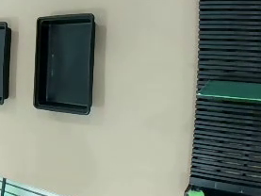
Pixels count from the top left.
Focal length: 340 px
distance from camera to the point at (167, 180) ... 59.2cm
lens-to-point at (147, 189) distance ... 61.1cm
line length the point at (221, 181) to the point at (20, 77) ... 48.5cm
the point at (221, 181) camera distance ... 52.6cm
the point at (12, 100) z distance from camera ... 75.1cm
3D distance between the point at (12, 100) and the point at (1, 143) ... 11.8cm
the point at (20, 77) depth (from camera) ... 73.4cm
